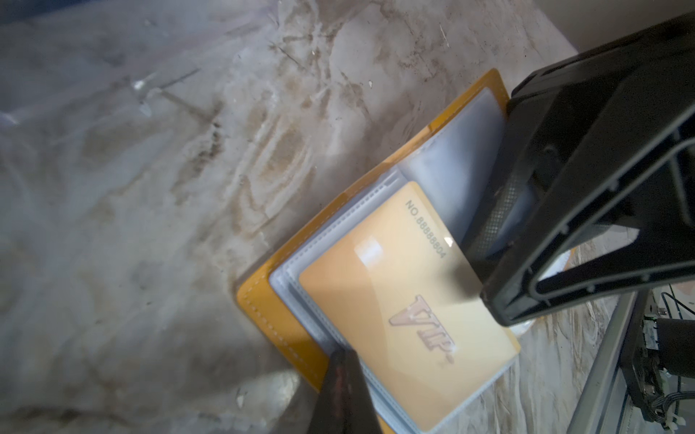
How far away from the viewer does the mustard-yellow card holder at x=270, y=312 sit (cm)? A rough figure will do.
9cm
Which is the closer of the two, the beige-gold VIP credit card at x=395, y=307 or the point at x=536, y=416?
the beige-gold VIP credit card at x=395, y=307
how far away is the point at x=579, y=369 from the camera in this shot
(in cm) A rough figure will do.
22cm
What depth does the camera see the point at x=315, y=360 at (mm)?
90mm
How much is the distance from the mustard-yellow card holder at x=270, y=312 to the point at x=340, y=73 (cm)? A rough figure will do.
12cm
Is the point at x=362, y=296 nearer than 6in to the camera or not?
yes
